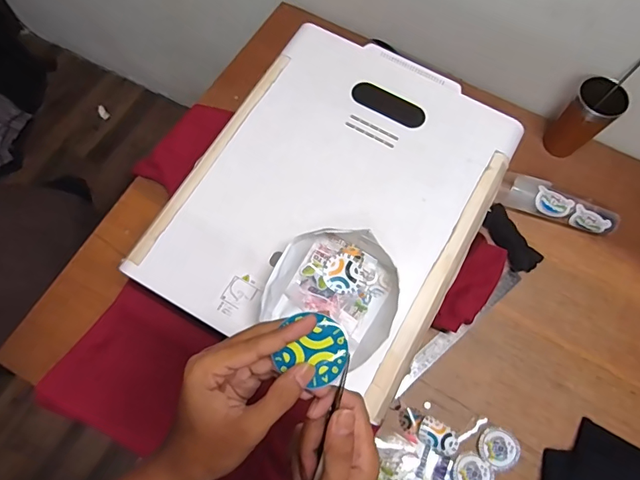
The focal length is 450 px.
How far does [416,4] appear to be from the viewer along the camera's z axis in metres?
1.06

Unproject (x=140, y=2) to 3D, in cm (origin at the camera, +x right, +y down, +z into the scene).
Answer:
(-72.4, -95.7, 179.1)

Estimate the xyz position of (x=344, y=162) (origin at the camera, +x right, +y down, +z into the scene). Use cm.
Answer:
(3.7, -11.5, 66.5)

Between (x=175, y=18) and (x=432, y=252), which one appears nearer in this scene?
(x=432, y=252)

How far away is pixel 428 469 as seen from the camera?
680mm

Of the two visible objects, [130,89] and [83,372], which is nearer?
[83,372]

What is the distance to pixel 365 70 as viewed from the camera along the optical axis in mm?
719

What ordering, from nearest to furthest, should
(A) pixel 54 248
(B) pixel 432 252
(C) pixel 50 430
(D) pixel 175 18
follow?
(B) pixel 432 252
(A) pixel 54 248
(C) pixel 50 430
(D) pixel 175 18

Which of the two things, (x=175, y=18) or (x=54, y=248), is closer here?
(x=54, y=248)

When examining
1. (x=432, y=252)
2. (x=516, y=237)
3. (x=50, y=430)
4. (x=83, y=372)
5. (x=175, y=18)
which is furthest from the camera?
(x=175, y=18)

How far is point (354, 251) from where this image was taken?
1.981 feet

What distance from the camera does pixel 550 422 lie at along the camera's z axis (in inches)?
27.84

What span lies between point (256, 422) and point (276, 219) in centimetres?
35.0

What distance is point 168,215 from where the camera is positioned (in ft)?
2.09

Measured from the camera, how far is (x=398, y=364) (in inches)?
22.64

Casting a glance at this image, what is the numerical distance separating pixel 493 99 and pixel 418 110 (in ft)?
1.20

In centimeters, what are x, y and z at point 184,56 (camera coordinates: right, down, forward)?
(-58.3, -78.6, 190.7)

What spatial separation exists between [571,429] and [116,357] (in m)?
0.72

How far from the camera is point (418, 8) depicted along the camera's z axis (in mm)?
1066

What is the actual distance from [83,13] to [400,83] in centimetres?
165.7

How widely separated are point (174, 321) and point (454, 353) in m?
0.46

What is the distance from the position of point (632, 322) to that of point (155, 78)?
1.90 metres

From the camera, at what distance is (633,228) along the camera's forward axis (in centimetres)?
82.9
